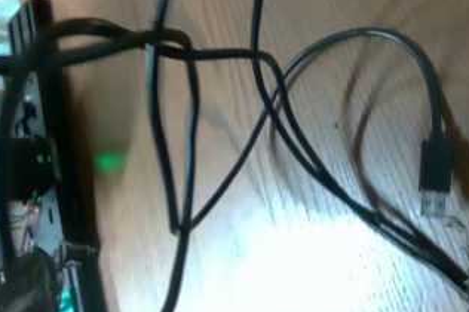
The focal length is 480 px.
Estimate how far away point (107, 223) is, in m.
0.44
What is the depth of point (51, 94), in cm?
49.4
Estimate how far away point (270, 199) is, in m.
0.33
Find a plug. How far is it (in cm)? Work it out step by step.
Location: (435, 147)
Edges: (432, 216), (438, 136)
Size in pixels = √((438 - 432)² + (216 - 136)²) = 80 px
True size ≈ 4.3 cm
Depth = focal length × true size / size in pixels = 480 × 4.3 / 80 = 25.8 cm
